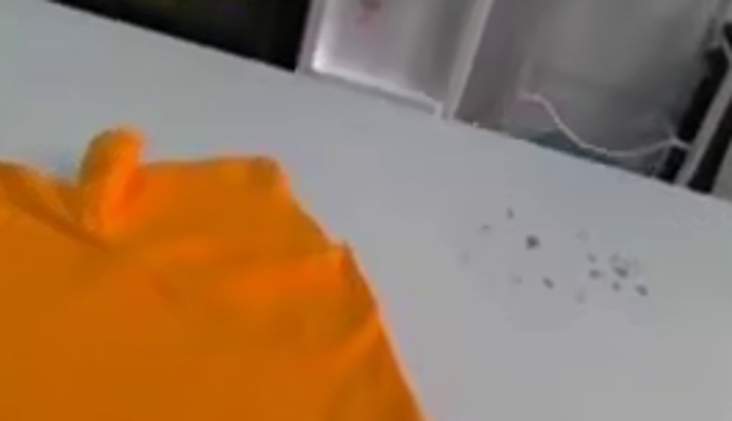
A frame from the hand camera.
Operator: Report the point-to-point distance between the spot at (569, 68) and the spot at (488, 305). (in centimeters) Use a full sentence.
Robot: Measured point to point, the spot at (569, 68) and the spot at (488, 305) are 154.8 cm apart.
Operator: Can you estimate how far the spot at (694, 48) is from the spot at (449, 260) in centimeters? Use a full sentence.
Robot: The distance of the spot at (449, 260) from the spot at (694, 48) is about 153.2 cm.
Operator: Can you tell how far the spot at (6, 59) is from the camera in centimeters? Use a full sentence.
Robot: The camera is separated from the spot at (6, 59) by 60.3 cm.
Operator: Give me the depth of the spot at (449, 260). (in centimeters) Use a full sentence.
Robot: The camera is separated from the spot at (449, 260) by 52.6 cm.
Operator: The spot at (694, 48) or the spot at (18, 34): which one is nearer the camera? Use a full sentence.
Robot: Depth-wise, of the spot at (694, 48) and the spot at (18, 34), the nearer is the spot at (18, 34).
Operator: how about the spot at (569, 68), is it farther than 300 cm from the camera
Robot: no
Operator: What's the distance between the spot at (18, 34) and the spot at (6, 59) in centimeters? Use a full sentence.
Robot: The direct distance between the spot at (18, 34) and the spot at (6, 59) works out to 4.5 cm.
